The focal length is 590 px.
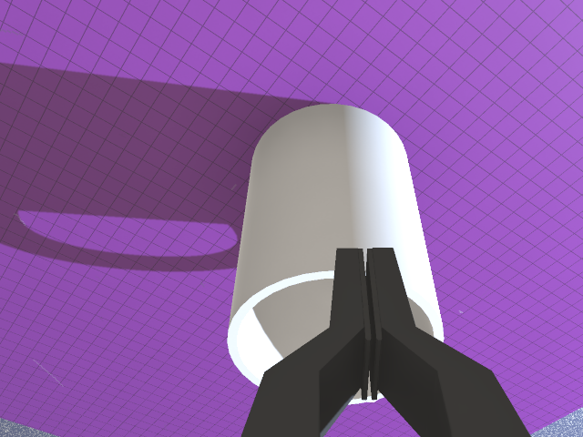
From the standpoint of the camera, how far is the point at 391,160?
21.5 cm

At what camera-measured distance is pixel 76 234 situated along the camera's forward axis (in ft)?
0.924

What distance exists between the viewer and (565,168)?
24.8 centimetres

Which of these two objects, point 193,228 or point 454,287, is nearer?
point 193,228

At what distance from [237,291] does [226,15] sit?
0.099 meters

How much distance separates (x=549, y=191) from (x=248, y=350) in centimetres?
15.3

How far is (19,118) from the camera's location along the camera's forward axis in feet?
0.791

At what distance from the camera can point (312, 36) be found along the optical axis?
0.214 meters

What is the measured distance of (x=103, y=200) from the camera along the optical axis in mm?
268

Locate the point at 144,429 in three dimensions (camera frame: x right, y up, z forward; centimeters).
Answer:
(-9.8, -14.1, 39.6)

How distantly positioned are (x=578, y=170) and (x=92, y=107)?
0.205m

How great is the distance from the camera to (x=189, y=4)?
0.208m

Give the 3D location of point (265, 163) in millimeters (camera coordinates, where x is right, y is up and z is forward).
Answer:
(-10, 21, 220)

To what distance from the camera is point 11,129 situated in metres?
0.245
